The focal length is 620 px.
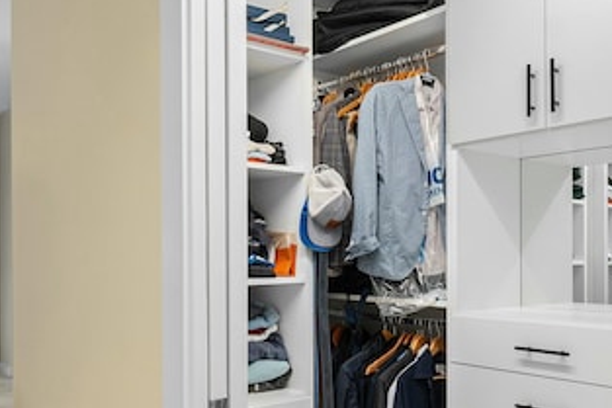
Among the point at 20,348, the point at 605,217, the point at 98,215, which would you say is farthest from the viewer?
the point at 605,217

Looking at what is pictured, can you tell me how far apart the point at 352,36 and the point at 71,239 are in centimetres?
150

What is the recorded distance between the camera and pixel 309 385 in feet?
7.25

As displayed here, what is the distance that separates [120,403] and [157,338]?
248 mm

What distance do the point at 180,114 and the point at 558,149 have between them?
1555mm

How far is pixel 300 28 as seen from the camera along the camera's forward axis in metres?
2.33

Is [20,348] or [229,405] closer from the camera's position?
[229,405]

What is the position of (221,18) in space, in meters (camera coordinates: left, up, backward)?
(0.18, 0.37, -1.30)

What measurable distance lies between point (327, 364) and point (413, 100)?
3.27 ft

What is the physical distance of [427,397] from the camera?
2.30 meters

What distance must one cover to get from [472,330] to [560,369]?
0.30m

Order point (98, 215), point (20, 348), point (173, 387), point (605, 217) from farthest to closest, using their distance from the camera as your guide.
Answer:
point (605, 217), point (20, 348), point (98, 215), point (173, 387)

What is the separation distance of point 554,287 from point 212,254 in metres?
1.63

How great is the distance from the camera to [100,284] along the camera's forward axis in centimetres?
147

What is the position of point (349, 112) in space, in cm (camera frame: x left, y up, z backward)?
(-15, 35, -260)

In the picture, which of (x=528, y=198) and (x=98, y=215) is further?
(x=528, y=198)

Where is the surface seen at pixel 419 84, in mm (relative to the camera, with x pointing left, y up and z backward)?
(-377, 408, -2380)

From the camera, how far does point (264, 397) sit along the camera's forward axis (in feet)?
6.97

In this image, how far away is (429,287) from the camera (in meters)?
2.34

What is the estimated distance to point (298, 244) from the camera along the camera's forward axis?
2241 millimetres

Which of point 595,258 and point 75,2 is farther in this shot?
point 595,258

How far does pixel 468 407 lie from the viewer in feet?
6.93

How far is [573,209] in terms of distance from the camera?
2.41 metres
